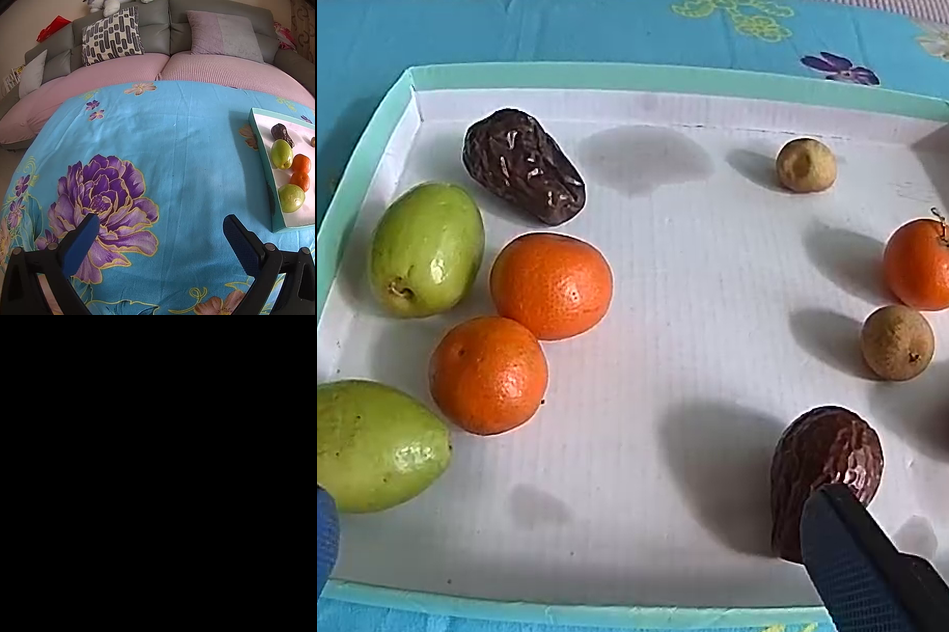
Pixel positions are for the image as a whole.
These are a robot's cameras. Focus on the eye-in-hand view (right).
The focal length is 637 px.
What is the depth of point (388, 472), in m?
0.162
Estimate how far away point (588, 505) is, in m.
0.184
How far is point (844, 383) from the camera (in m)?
0.206
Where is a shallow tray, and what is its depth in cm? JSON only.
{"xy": [320, 269], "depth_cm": 21.3}
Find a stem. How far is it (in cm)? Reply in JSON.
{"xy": [944, 239], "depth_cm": 20.6}
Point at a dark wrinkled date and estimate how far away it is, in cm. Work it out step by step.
Pixel: (525, 165)
Edges: (479, 120), (568, 221)
Apparent size = √((568 − 479)² + (221 − 120)²) = 135 px
Actual size ≈ 5.4 cm
Distance = focal length × actual size ÷ apparent size = 637 × 5.4 ÷ 135 = 25.5 cm
